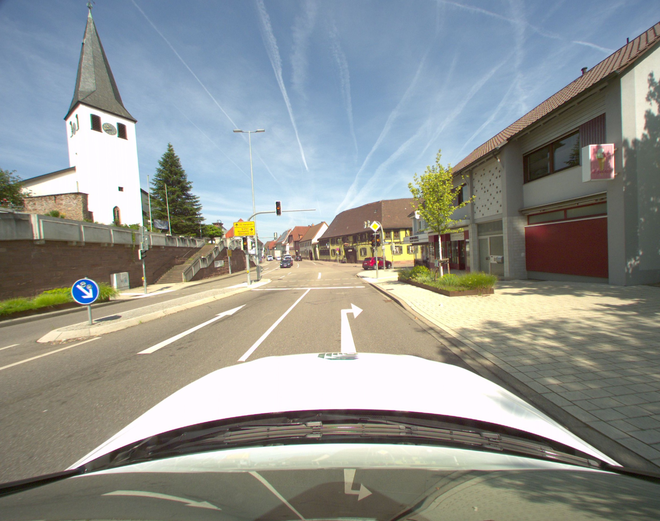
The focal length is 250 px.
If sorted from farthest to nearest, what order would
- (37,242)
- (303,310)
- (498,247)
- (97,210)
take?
(97,210) > (37,242) > (498,247) > (303,310)

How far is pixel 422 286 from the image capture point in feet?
35.7

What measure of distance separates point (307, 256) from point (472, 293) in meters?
72.8

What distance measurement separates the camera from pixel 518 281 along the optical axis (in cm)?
1025

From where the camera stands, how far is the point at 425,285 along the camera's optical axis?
34.0 ft

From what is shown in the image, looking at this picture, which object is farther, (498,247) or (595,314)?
(498,247)

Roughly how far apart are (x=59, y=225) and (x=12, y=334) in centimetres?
1008

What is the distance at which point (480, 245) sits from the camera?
13.6m

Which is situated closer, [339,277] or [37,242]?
[37,242]

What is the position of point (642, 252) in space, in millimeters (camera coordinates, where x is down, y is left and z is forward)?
(-188, -9621, 7731)

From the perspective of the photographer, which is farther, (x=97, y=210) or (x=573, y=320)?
(x=97, y=210)

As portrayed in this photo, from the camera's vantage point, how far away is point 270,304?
9.00 metres

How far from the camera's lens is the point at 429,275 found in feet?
37.6

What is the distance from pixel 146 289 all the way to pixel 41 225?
7.76 meters

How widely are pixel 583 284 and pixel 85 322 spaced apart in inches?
608

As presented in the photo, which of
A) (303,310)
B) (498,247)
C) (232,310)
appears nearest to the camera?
(303,310)

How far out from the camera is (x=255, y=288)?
1489 centimetres

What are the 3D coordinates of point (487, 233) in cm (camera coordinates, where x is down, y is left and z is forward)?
(-131, -795, 1284)

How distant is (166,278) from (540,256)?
28.9 m

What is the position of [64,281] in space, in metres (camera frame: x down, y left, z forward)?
(1.26, 15.54, 14.19)

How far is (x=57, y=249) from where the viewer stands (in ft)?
45.5

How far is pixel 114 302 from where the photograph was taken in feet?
41.7

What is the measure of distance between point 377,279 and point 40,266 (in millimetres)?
18849
